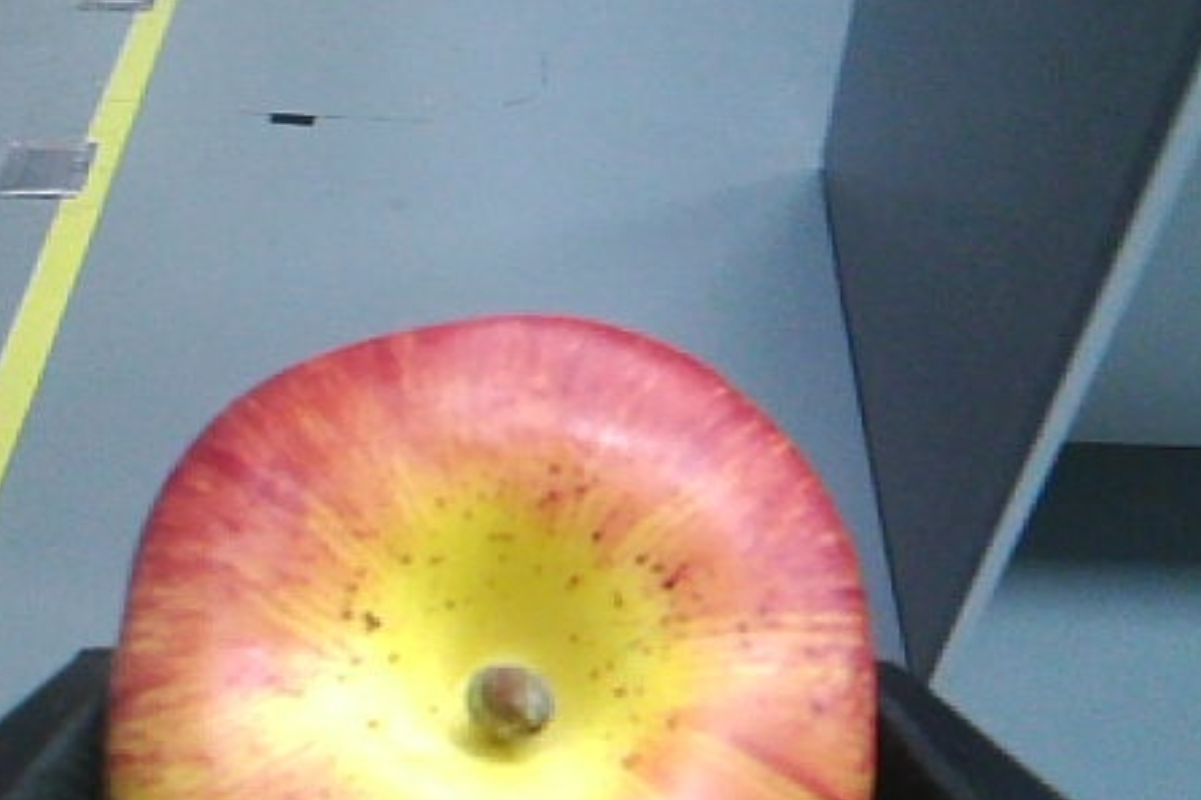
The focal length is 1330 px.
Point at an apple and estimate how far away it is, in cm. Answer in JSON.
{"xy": [494, 682], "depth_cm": 11.5}
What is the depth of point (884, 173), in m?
1.400
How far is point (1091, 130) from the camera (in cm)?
87.2
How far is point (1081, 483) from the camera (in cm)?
139.9
